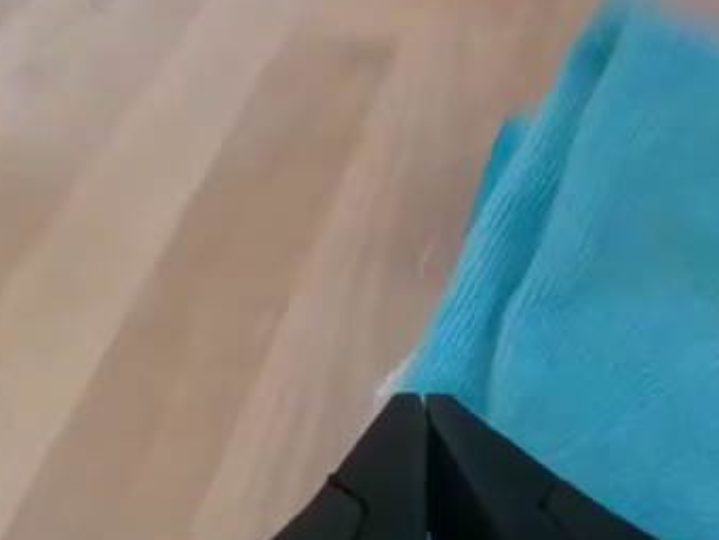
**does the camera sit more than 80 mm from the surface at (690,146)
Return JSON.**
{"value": true}

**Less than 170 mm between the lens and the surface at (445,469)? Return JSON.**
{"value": true}

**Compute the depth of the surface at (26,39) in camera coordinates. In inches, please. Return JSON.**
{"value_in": 12.2}

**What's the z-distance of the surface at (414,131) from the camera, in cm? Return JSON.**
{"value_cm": 23.1}

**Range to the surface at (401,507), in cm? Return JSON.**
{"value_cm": 6.7}

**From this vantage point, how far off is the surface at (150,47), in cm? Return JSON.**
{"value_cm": 28.8}

